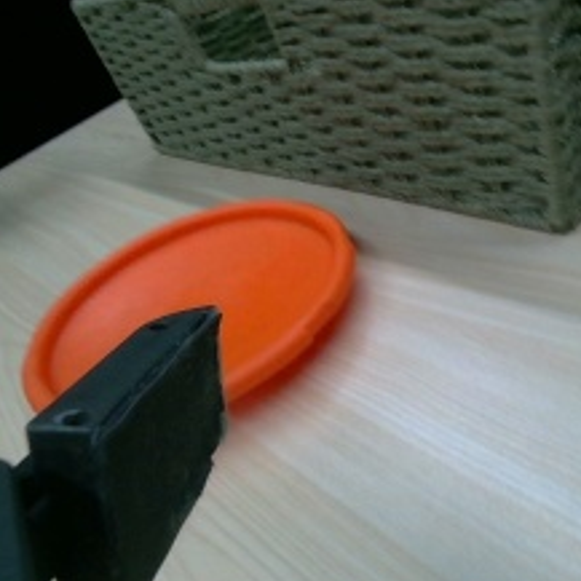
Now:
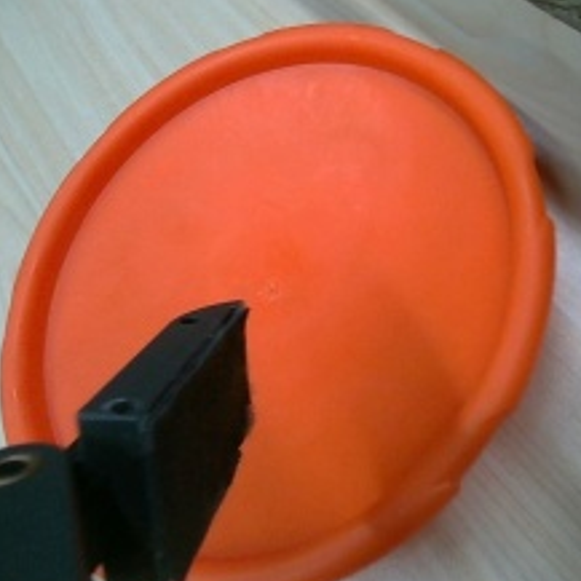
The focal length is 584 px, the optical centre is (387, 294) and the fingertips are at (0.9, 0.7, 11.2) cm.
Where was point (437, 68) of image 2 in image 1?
[293, 206]
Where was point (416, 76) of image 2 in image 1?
[283, 214]
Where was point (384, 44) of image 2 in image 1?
[265, 205]
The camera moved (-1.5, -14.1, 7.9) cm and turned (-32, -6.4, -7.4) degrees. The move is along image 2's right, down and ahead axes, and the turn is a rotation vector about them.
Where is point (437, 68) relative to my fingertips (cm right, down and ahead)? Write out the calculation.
In image 1: (293, 206)
Lens distortion: small
Without the rotation = (293, 206) rotated by (32, 6.4, 7.4) degrees = (384, -213)
Disparity in y = -213 - 68 = -281 px
Pixels from centre = -213 - 294 = -507 px
Depth = (focal length * move down - pixels from centre * move ahead) / disparity = (584 * (-14.1) - (-507) * 7.9) / (-281) = (-8234.4 - (-4005.3)) / (-281) = -4229.1 / (-281) = 15.1 cm
Right of the camera = (x - centre x) * depth / focal length = (437 - 387) * 15.1 / 584 = 1.3 cm
Down from the camera = (y - centre y) * depth / focal length = (68 - 294) * 15.1 / 584 = -5.8 cm
Offset = (right, down, depth) - fingertips = (1.3, -5.8, 15.1) - (0.9, 0.7, 11.2) = (0.4, -6.5, 3.9) cm
Between the fingers? no
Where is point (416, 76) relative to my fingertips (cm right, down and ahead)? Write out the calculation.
In image 1: (283, 214)
Lens distortion: small
Without the rotation = (283, 214) rotated by (32, 6.4, 7.4) degrees = (370, -201)
Disparity in y = -201 - 76 = -277 px
Pixels from centre = -201 - 294 = -495 px
Depth = (focal length * move down - pixels from centre * move ahead) / disparity = (584 * (-14.1) - (-495) * 7.9) / (-277) = (-8234.4 - (-3910.5)) / (-277) = -4323.9 / (-277) = 15.6 cm
Right of the camera = (x - centre x) * depth / focal length = (416 - 387) * 15.6 / 584 = 0.8 cm
Down from the camera = (y - centre y) * depth / focal length = (76 - 294) * 15.6 / 584 = -5.8 cm
Offset = (right, down, depth) - fingertips = (0.8, -5.8, 15.6) - (0.9, 0.7, 11.2) = (-0.1, -6.5, 4.4) cm
Between the fingers? no
